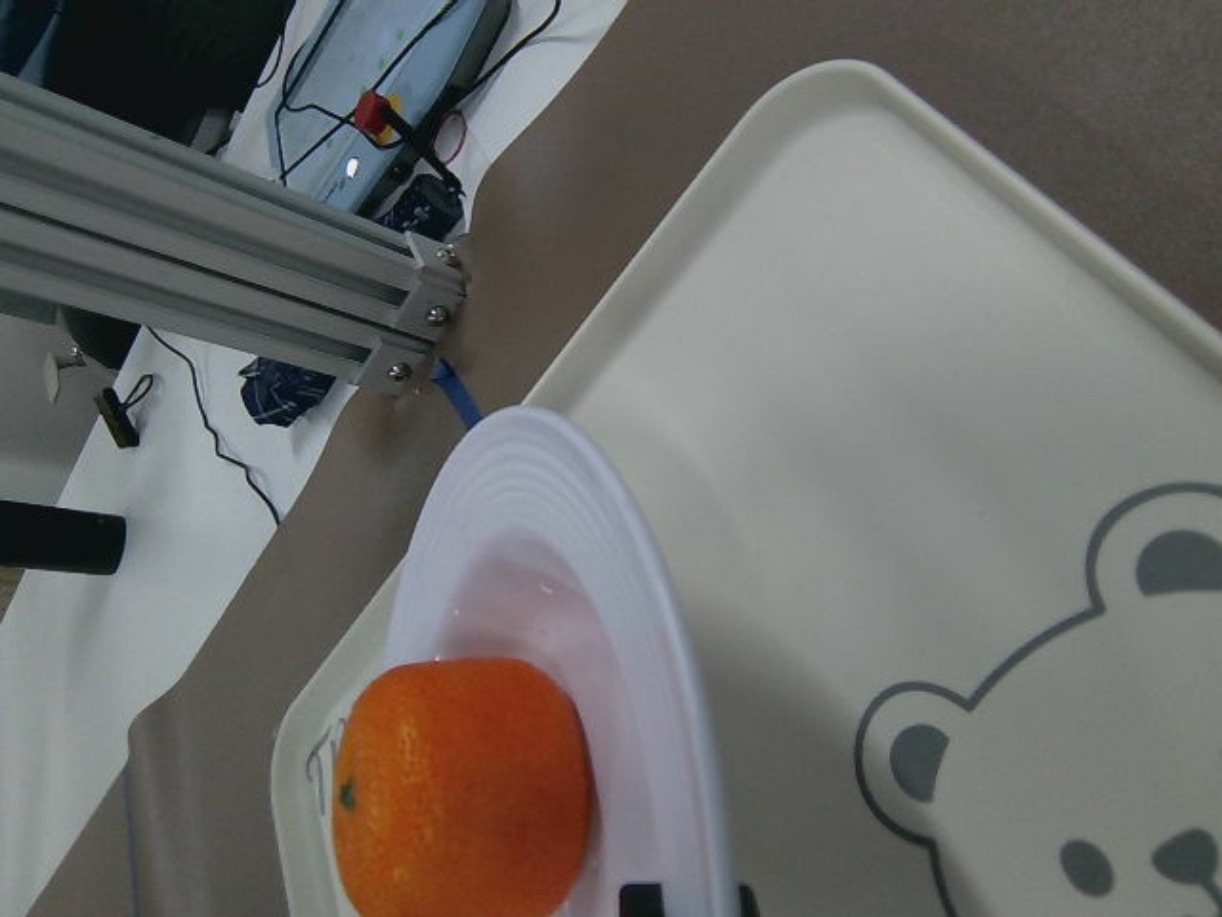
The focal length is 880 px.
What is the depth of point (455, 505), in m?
0.231
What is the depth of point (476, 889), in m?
0.178
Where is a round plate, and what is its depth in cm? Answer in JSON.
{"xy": [531, 564], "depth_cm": 20.9}
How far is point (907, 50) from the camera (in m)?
0.242
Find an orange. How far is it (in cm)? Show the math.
Pixel: (464, 788)
Edges: (337, 788), (590, 788)
Size in the image = 590 − 337 = 253 px
Physical size ≈ 5.4 cm
Distance from the camera = focal length × physical size / size in the image = 880 × 5.4 / 253 = 18.8 cm
